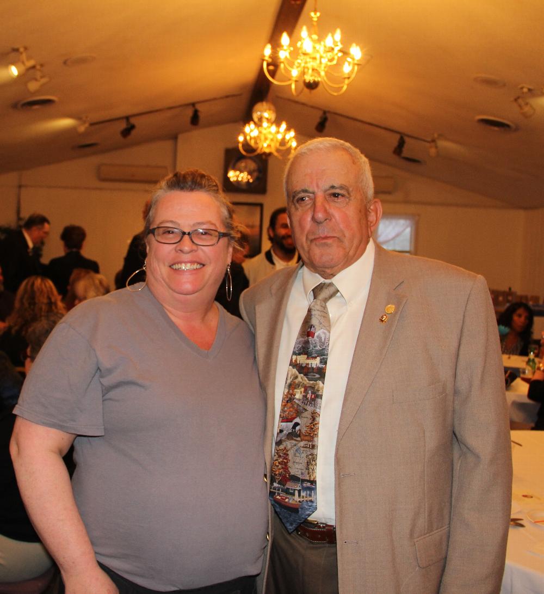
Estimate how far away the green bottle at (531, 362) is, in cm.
461.3
